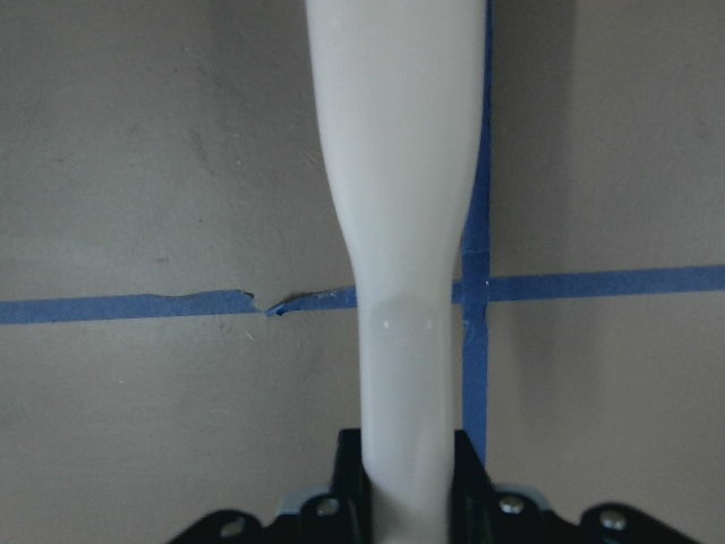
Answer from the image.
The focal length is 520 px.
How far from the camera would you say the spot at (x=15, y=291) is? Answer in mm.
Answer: 204 mm.
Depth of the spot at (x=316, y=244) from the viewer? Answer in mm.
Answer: 190 mm.
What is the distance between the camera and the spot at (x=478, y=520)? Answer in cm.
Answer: 12.0 cm.
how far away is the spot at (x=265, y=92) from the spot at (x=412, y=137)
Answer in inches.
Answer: 2.7 in.
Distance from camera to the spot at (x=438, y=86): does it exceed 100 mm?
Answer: Yes.
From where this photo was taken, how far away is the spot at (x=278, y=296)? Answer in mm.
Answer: 199 mm.
